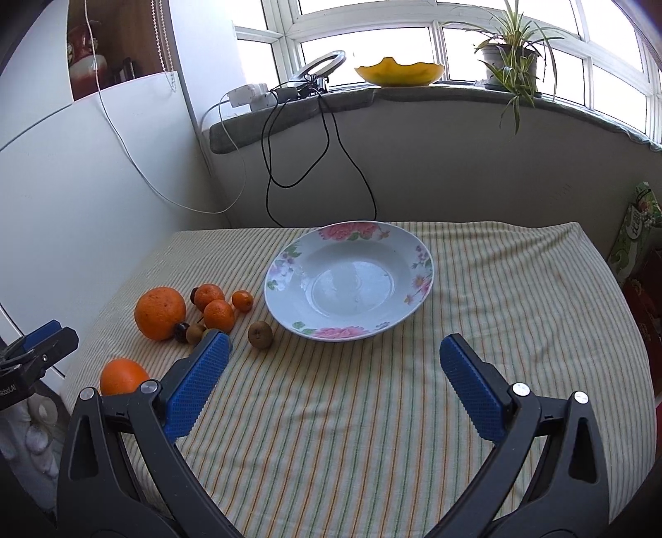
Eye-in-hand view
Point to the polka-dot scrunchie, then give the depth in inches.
No polka-dot scrunchie visible.
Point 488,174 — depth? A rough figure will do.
17 inches.
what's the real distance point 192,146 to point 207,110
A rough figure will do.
5 inches.
